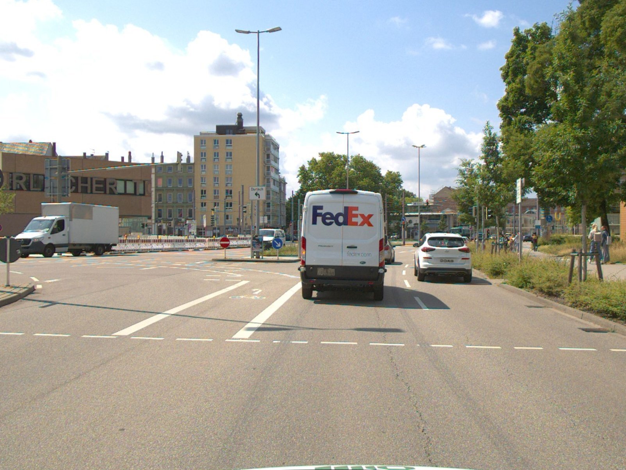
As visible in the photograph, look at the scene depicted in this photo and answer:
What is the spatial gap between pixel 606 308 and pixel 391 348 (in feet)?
18.4

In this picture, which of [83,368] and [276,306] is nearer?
[83,368]

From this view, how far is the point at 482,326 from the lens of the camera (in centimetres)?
1100

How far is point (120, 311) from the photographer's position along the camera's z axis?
12.2 metres

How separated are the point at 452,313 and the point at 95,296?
8.17m

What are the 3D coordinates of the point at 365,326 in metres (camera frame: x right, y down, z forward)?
(0.89, 1.49, 10.74)

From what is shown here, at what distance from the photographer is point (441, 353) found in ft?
27.7

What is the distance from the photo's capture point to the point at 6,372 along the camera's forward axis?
6920 mm

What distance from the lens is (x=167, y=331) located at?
1013 cm

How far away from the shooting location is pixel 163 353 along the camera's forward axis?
826 centimetres

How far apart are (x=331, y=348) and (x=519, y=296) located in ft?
31.8

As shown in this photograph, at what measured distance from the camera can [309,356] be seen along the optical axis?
8083 mm

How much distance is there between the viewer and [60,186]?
4183 centimetres

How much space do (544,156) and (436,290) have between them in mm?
5173

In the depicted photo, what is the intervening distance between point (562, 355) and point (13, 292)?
11.7 meters

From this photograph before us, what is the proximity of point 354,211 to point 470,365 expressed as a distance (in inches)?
274

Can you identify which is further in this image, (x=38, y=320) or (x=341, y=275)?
(x=341, y=275)

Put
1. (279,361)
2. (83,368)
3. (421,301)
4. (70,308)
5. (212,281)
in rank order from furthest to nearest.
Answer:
(212,281) > (421,301) > (70,308) > (279,361) > (83,368)

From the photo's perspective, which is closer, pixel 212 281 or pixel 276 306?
pixel 276 306

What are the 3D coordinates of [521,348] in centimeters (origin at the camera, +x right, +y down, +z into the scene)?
(297, 154, 890)

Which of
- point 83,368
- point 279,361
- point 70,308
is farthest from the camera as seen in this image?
point 70,308

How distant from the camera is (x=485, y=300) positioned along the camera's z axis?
1552 centimetres

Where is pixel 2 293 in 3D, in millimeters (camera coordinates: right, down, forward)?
(-6868, 1224, 14209)
